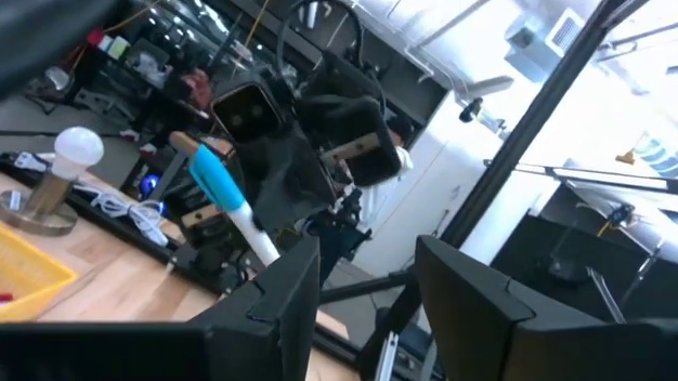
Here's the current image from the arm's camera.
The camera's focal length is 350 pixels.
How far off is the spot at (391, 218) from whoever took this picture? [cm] 460.6
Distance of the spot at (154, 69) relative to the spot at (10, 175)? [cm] 421.1
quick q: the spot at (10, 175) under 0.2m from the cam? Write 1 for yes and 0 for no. 0
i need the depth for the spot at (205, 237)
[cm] 30.1
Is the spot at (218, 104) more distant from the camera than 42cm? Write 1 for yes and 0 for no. 0
